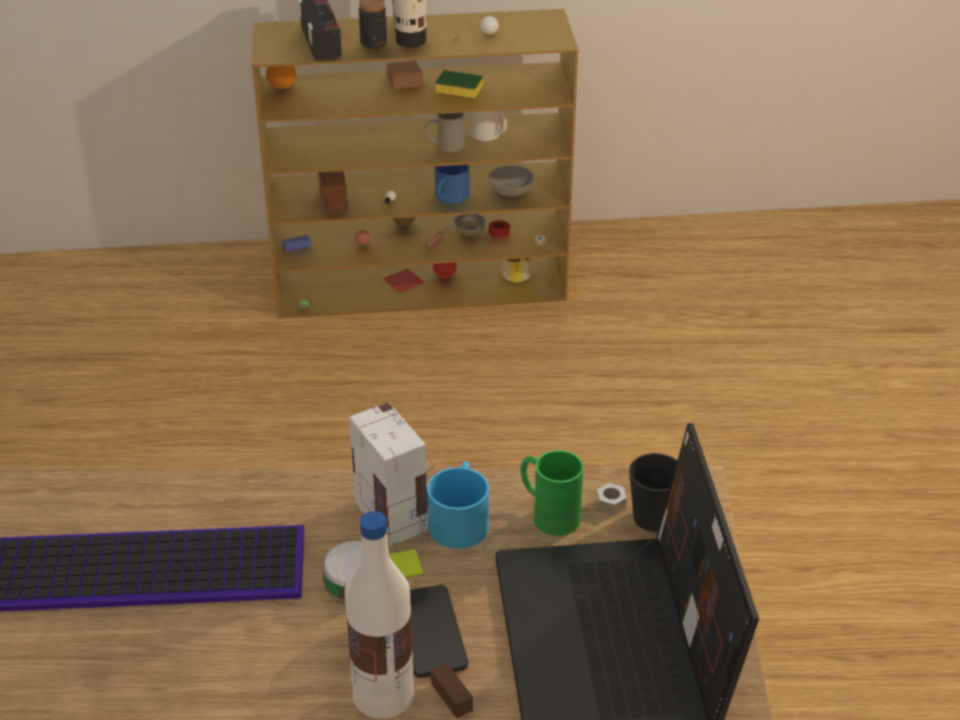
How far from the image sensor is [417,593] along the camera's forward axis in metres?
2.001

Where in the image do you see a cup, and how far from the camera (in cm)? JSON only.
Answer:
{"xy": [650, 488], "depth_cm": 204.4}

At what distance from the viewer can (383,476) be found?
79.02 inches

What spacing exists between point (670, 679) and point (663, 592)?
0.148m

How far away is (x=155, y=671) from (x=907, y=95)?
3082 mm

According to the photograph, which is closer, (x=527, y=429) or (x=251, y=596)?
(x=251, y=596)

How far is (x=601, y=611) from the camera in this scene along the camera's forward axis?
1.970 meters

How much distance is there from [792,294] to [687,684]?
2.392m

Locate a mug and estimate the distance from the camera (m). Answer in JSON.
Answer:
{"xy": [458, 495], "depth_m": 2.128}

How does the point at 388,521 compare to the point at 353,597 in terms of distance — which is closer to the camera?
the point at 353,597

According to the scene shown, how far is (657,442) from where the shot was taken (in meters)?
3.633

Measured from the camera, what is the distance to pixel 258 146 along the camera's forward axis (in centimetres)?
414.8

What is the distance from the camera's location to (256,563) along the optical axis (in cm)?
203.3

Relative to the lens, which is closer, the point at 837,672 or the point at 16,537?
the point at 16,537

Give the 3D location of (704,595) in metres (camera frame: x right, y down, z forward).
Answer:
(0.278, 0.291, 1.860)

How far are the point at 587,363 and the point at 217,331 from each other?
38.64 inches

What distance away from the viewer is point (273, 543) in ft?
6.767

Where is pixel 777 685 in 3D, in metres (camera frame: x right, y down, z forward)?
(0.602, 0.659, 3.046)

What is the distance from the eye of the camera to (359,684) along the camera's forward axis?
1824 mm
